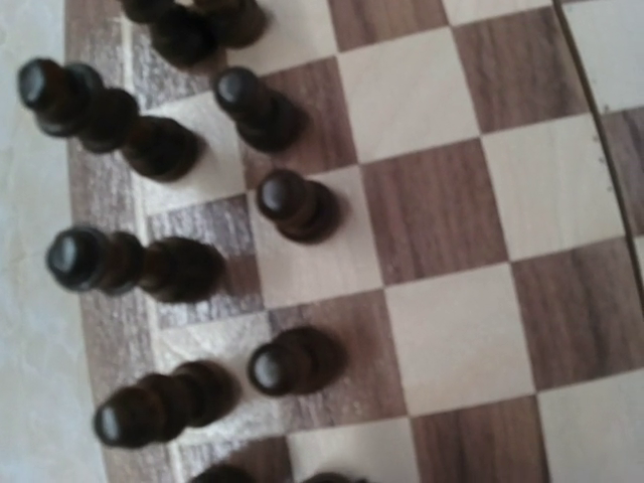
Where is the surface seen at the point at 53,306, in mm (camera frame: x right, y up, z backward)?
(-92, -23, -168)

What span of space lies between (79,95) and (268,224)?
5.5 centimetres

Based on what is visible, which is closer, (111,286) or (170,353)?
(111,286)

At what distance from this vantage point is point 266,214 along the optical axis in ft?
0.334

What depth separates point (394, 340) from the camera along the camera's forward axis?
0.117m

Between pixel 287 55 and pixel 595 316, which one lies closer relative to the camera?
pixel 595 316

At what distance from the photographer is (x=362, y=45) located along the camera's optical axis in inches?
5.02

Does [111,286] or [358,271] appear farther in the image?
[358,271]

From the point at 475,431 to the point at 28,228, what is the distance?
16.3 cm

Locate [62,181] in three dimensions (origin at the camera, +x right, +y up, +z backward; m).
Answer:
(-0.092, 0.022, -0.173)

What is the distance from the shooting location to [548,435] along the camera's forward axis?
0.349 feet

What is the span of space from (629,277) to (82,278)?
11.5 centimetres

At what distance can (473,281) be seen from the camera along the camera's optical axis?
0.376 feet

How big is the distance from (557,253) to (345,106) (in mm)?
62

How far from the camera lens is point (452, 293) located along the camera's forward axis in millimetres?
115

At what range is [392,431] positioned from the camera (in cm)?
11.4

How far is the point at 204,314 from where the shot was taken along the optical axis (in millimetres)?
128

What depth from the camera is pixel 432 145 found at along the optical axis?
120 mm

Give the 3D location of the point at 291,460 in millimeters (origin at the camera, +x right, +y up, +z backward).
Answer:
(-6, -53, -119)
